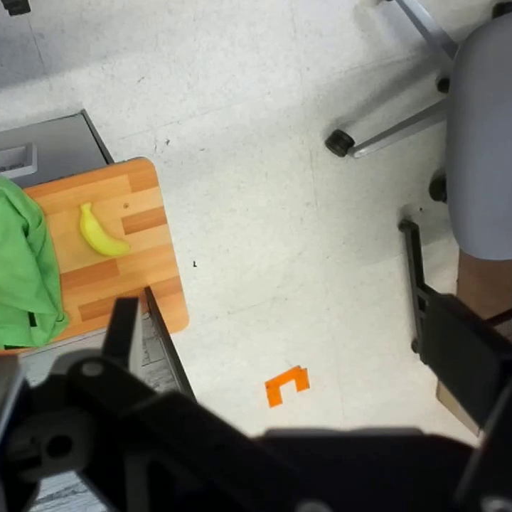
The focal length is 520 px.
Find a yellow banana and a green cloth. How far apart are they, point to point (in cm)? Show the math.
Yellow banana: pixel (113, 247), depth ≈ 72.8 cm
Green cloth: pixel (15, 264), depth ≈ 68.1 cm
Offset in the image plane ≈ 12.3 cm
Depth offset = 72.8 − 68.1 = 4.7 cm
Straight-line distance = √(offset in the image plane² + depth offset²) = √(12.3² + 4.7²) = 13.2 cm
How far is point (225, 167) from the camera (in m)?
1.338
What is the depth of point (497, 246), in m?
1.102
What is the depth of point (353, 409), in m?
1.840
